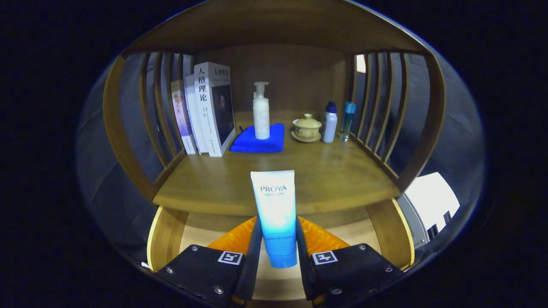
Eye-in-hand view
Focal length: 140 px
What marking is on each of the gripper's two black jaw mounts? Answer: Each one has a square black-and-white marker on it.
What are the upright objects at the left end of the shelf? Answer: They are books standing upright.
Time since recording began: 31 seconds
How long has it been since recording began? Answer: It has been 31 seconds since recording began.
What's the distance to the white pump bottle seen at [261, 111] from the camera position in centimeters? Answer: Approx. 33.2 cm.
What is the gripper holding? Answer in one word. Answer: Tube
